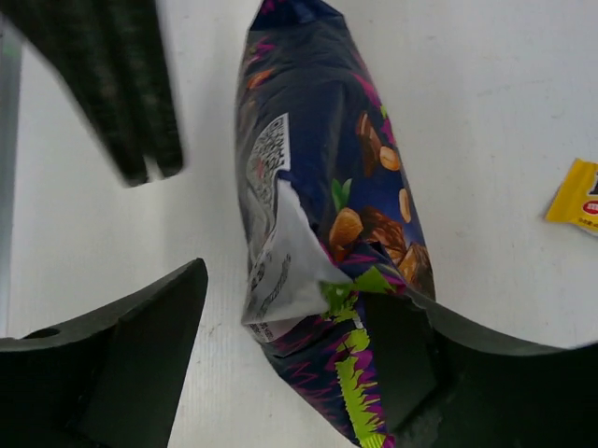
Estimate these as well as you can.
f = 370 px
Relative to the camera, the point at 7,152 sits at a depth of 29.7 cm.
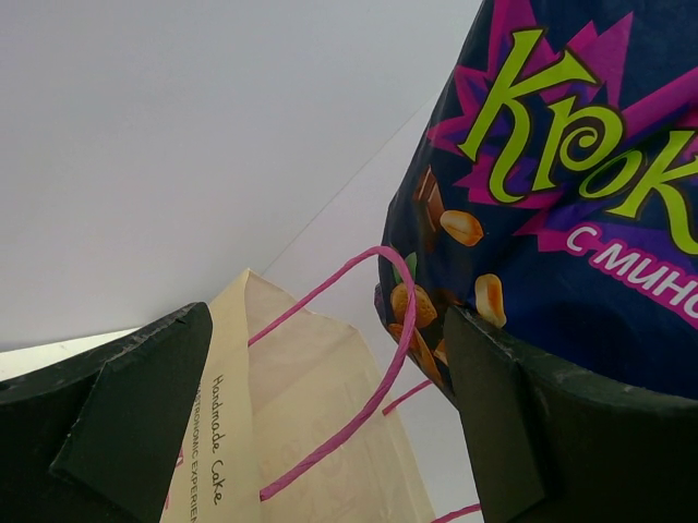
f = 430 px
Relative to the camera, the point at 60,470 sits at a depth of 7.2 cm.
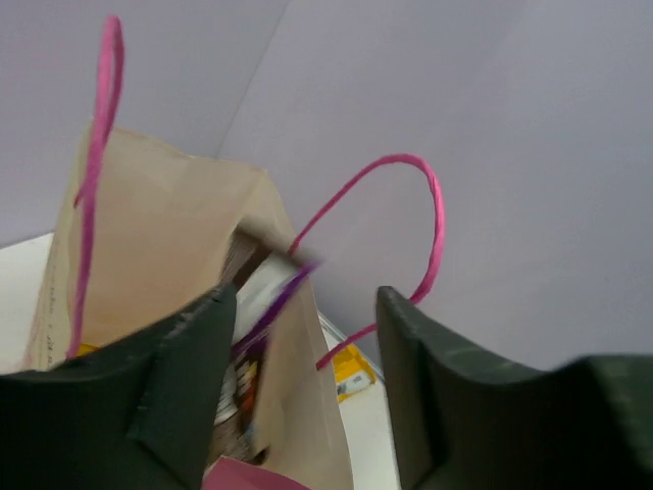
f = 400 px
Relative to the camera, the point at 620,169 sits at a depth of 39.6 cm.
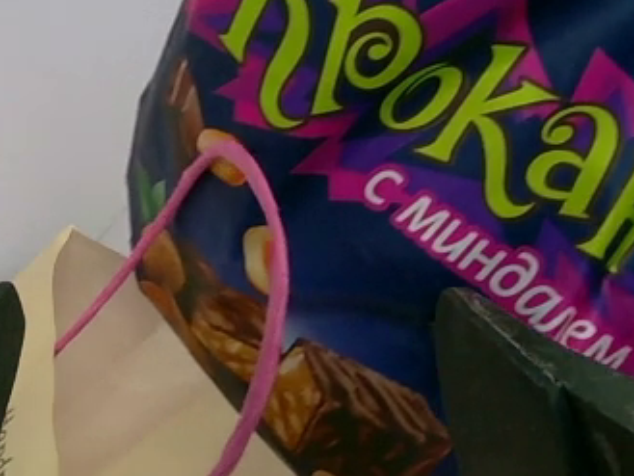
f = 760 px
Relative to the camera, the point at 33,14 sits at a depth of 38.4 cm.
